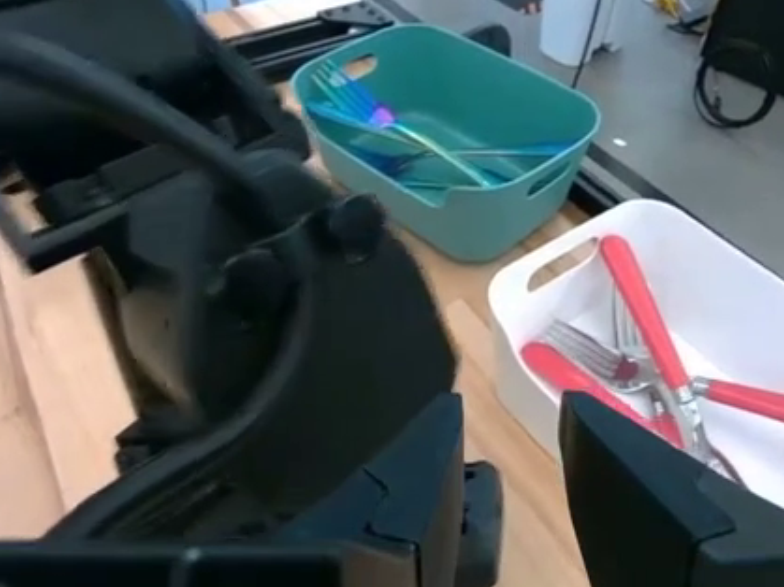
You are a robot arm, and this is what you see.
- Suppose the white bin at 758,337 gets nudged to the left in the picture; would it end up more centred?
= yes
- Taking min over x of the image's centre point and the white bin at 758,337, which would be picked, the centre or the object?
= the centre
